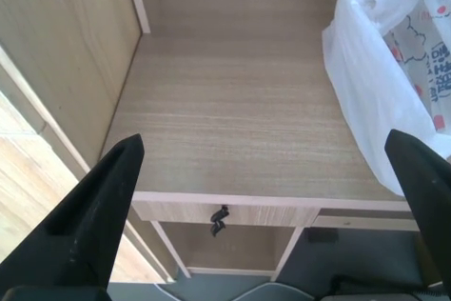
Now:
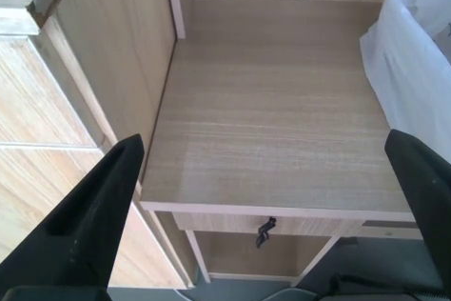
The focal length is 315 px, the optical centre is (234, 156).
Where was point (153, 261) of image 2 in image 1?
[125, 253]
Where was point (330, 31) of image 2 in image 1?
[295, 26]
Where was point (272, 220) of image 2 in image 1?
[224, 208]
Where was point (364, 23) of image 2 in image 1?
[330, 17]
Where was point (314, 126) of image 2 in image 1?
[270, 117]
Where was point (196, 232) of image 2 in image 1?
[162, 224]
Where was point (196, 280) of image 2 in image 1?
[176, 275]
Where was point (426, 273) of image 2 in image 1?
[408, 269]
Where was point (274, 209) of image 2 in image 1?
[226, 197]
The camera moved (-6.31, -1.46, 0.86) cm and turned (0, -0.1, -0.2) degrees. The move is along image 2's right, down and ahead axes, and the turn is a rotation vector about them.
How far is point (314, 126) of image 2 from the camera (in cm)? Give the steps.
In image 1: (270, 117)
Lens distortion: small
Corrected for the turn = (270, 117) rotated by (0, 0.1, 0.2) degrees = (271, 117)
Shift in x = 271 − 314 = -43 px
Pixels from centre = 271 − 234 = 37 px
Depth = (focal length × move right − pixels from centre × move ahead) / shift = (315 × (-6.31) − 37 × 0.86) / (-43) = (-1987.65 − 31.82) / (-43) = -2019.47 / (-43) = 47.0 cm
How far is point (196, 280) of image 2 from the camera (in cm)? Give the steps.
In image 1: (176, 275)
Lens distortion: small
Corrected for the turn = (176, 275) rotated by (0, 0.1, 0.2) degrees = (176, 275)
Shift in x = 176 − 196 = -20 px
Pixels from centre = 176 − 234 = -58 px
Depth = (focal length × move right − pixels from centre × move ahead) / shift = (315 × (-6.31) − (-58) × 0.86) / (-20) = (-1987.65 − (-49.88)) / (-20) = -1937.77 / (-20) = 96.9 cm
